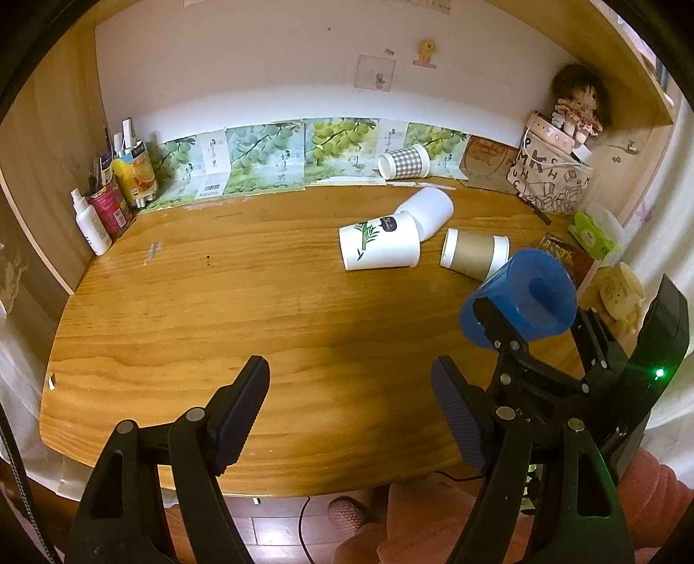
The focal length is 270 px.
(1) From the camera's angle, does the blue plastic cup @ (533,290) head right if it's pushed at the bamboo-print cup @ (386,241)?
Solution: no
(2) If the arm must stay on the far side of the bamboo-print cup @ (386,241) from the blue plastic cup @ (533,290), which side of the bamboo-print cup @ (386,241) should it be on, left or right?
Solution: left
